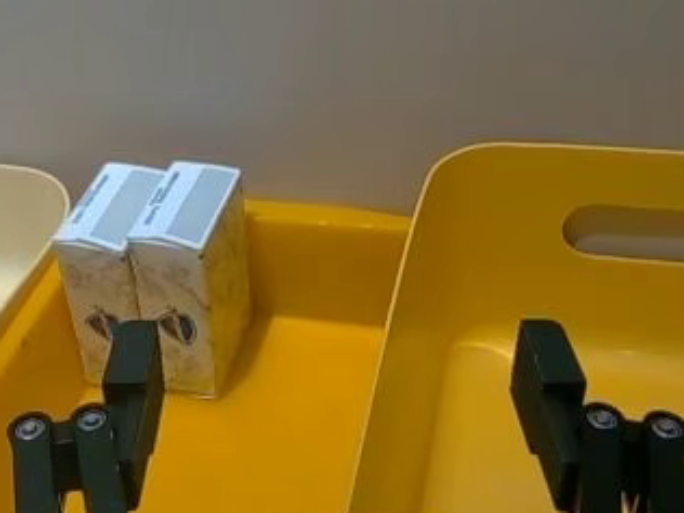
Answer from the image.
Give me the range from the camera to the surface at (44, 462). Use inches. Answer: 5.7 in
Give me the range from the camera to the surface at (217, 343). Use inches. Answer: 16.1 in
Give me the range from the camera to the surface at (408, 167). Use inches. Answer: 16.2 in
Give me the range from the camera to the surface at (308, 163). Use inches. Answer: 16.6 in
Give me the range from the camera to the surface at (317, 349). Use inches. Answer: 17.8 in
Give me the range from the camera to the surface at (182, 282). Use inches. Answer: 14.8 in
